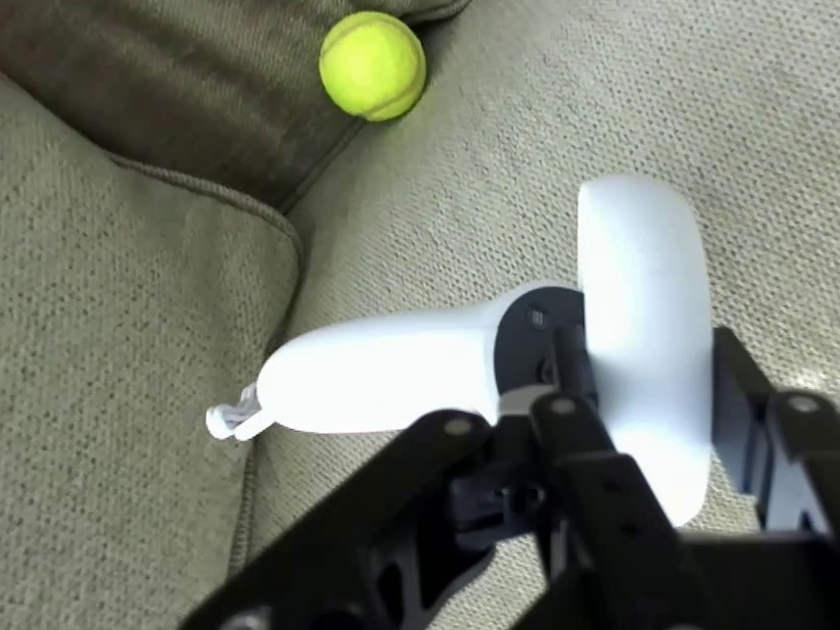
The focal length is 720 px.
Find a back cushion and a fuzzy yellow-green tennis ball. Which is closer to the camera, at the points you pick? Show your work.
Back cushion: pixel (72, 317), depth ≈ 28.8 cm
Fuzzy yellow-green tennis ball: pixel (372, 67), depth ≈ 41.0 cm
Compare the depths: 28.8 < 41.0
Closer to the camera: back cushion
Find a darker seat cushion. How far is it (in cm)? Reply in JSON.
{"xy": [198, 67], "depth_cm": 41.8}
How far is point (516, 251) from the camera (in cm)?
30.3
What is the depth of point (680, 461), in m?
0.16
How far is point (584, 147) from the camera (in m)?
0.30
